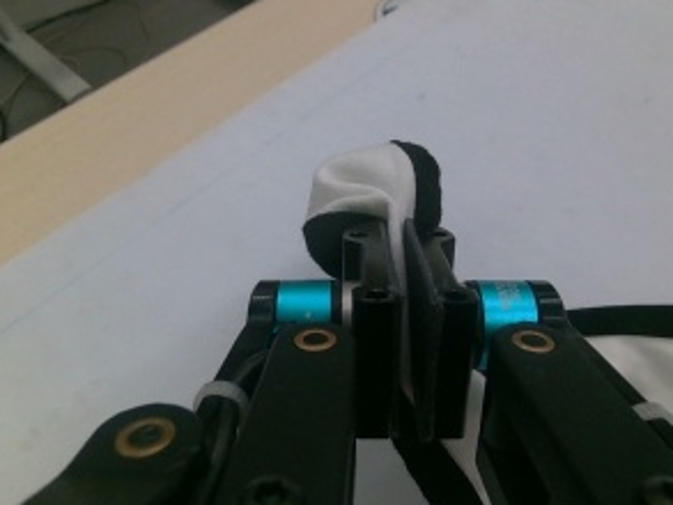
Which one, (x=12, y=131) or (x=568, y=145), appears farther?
(x=12, y=131)

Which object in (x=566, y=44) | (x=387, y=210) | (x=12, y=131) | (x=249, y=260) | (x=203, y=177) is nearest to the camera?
(x=387, y=210)

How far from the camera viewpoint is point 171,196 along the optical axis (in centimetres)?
19.5

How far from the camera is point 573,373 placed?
0.217ft

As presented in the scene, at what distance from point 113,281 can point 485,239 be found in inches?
5.13

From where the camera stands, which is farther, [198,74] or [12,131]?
[12,131]

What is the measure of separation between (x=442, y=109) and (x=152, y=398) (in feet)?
0.506

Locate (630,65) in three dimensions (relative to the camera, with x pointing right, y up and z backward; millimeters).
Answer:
(127, 81, -211)

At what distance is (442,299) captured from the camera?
0.084m

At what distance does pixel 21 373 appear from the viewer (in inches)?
6.30

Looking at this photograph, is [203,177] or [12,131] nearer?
[203,177]

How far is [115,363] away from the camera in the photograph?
6.25 inches

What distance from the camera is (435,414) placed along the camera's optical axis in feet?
0.286

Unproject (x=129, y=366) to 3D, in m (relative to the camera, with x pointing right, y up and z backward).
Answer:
(-0.065, -0.036, -0.158)

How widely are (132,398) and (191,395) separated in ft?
0.061

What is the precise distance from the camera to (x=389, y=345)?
0.085 meters

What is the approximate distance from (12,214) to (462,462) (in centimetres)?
20.0

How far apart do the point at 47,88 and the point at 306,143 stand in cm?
141.4

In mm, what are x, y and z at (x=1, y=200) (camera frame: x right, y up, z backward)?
(-144, 22, -216)

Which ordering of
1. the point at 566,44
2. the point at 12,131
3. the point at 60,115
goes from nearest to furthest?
the point at 566,44
the point at 60,115
the point at 12,131

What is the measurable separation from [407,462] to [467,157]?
0.116 meters

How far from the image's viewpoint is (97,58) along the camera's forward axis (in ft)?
4.523

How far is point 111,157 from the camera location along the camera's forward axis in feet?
0.727
